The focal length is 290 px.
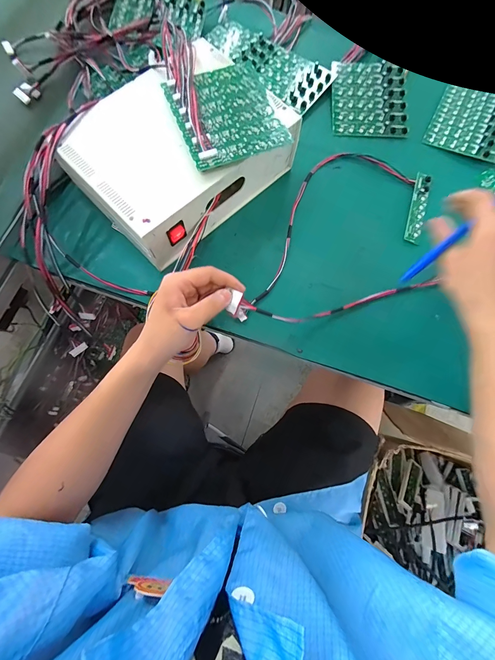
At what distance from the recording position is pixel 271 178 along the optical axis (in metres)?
0.431

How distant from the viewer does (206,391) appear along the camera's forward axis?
105.2 centimetres

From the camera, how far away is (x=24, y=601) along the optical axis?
20.2cm

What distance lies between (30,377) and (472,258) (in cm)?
101.9

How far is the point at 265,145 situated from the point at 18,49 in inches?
17.69

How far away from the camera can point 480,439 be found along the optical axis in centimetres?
30.9

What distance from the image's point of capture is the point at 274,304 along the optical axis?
388mm

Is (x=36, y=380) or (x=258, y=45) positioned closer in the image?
(x=258, y=45)

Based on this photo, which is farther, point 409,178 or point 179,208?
point 409,178

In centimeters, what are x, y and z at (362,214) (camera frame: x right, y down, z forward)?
(16.8, -16.9, 42.9)

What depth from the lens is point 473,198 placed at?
31.6 cm

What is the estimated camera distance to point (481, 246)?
12.14 inches

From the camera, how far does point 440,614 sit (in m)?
0.225

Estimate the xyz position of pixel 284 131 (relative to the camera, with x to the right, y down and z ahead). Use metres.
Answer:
(0.043, -0.234, 0.346)

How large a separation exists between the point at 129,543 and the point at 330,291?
379 millimetres

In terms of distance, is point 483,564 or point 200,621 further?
point 483,564

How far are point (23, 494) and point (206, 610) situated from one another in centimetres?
20.2

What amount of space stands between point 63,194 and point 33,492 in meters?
0.376

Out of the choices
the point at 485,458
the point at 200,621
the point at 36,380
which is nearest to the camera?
the point at 200,621

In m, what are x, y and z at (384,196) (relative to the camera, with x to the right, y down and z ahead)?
(0.203, -0.198, 0.433)

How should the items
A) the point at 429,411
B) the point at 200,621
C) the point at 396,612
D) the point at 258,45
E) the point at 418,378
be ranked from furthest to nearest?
the point at 429,411
the point at 258,45
the point at 418,378
the point at 396,612
the point at 200,621

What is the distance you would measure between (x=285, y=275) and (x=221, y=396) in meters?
0.732

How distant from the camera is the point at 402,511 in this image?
0.685m
